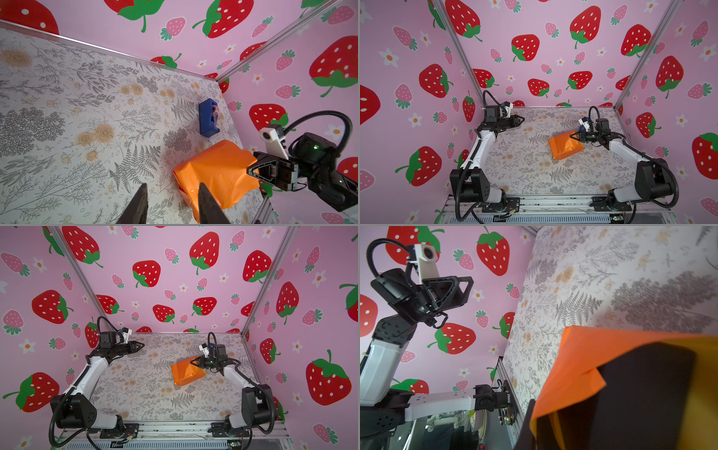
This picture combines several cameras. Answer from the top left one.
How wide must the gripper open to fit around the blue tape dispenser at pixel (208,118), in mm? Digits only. 78
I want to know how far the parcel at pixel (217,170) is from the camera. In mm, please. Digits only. 310
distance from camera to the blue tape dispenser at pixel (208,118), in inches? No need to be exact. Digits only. 21
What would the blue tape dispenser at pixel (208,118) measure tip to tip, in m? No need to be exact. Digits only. 0.16
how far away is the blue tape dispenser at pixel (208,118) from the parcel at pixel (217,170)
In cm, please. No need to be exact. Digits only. 25
